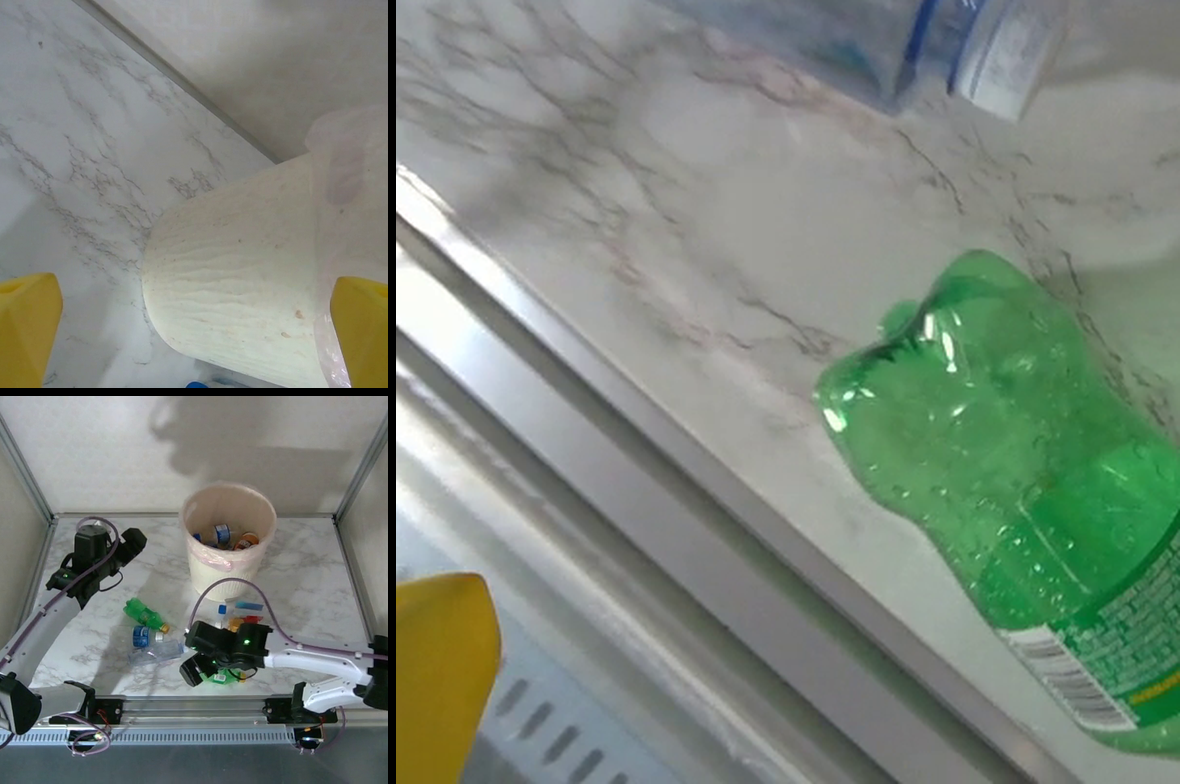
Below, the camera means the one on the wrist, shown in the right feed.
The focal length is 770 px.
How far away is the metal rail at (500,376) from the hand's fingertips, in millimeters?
roughly 190 millimeters
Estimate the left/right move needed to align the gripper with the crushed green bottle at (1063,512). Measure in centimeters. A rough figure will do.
right 4 centimeters
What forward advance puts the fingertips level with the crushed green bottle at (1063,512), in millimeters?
roughly 60 millimeters
